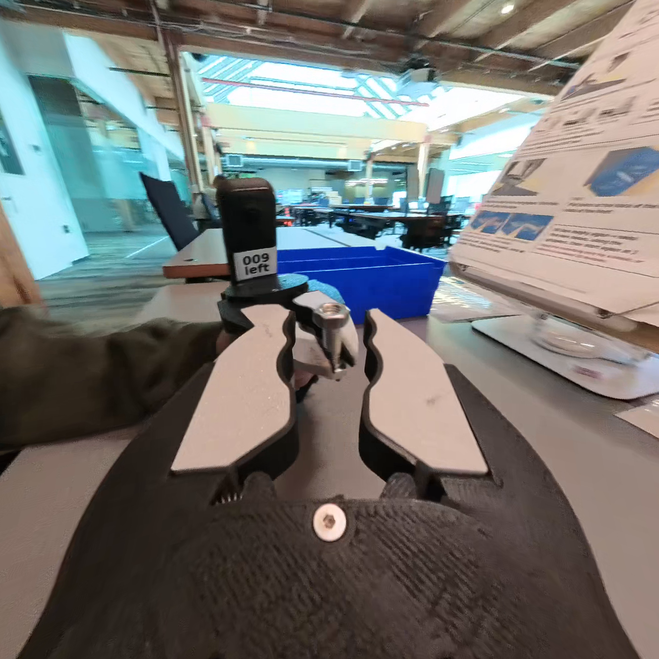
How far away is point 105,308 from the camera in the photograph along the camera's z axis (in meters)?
2.57

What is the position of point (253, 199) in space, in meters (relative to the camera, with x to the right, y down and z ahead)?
(-0.059, -0.101, 0.214)

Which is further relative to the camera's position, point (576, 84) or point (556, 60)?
point (556, 60)

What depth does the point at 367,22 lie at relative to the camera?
4.08 m

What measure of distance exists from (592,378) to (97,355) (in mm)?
545

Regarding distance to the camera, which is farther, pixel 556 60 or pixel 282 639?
pixel 556 60

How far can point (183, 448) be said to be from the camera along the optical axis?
6.7 cm

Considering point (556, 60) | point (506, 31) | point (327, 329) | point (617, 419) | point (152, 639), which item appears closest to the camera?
point (152, 639)

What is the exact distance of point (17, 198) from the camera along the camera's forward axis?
10.657 feet

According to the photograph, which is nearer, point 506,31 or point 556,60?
point 506,31

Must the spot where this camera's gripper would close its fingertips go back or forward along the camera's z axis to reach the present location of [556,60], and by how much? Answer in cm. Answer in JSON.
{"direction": "forward", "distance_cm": 447.3}

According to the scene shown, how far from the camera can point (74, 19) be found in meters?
3.46

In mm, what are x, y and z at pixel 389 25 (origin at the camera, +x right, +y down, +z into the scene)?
(893, -4565, 4148)

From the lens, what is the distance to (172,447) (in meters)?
0.07

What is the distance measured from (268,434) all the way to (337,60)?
6059mm

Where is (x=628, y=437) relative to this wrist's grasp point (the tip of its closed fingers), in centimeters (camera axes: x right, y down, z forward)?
(27.7, 10.7, 11.1)

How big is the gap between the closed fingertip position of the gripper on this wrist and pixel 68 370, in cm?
26.8

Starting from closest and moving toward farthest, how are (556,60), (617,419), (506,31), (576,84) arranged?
(617,419) → (576,84) → (506,31) → (556,60)

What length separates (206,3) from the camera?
3690 millimetres

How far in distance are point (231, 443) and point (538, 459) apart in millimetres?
73

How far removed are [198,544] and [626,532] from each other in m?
0.27

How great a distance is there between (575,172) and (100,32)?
5.84m

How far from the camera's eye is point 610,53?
14.61 inches

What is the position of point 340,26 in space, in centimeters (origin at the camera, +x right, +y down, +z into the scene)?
(16.2, -439.7, 401.4)

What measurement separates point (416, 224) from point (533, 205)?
324.7cm

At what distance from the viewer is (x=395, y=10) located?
12.679 feet

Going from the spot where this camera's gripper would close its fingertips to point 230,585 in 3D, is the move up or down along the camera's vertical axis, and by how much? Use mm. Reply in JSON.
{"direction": "down", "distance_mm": 47}
